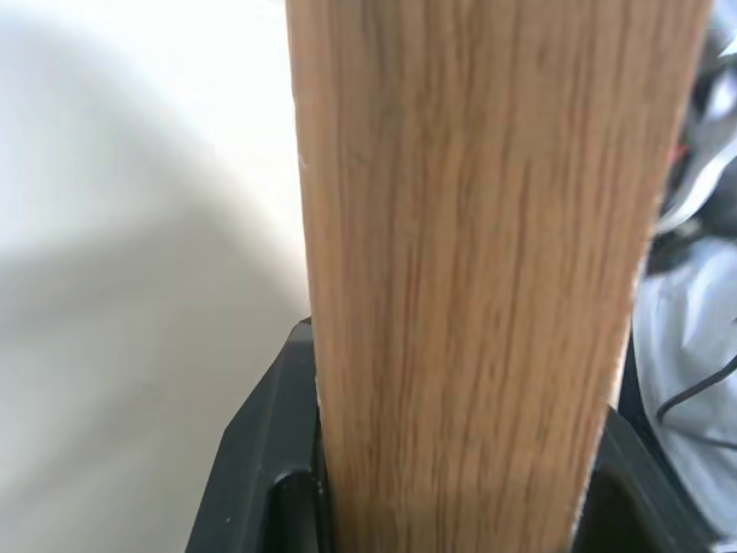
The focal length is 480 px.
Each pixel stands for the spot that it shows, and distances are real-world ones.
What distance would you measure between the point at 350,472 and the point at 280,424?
0.012 m

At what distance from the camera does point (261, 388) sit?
0.223 ft

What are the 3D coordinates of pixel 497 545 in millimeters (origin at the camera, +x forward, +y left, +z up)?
(57, -16, -33)

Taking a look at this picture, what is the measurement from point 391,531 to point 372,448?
0.012 metres

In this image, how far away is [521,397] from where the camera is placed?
0.052 meters

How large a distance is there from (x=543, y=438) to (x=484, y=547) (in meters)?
0.016

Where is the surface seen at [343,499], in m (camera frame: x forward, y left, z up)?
(0.057, 0.003, -0.027)

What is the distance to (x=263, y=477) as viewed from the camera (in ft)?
0.180

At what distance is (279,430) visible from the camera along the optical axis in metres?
0.060

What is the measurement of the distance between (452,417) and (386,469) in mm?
10

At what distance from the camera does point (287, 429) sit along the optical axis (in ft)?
0.198

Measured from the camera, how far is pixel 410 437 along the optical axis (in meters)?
0.053

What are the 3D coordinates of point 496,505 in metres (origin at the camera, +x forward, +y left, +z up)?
(0.055, -0.015, -0.027)

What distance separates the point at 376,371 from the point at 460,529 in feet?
0.075

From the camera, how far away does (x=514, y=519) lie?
0.056m

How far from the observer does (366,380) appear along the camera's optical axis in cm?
5.2

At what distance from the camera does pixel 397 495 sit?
5.5 centimetres
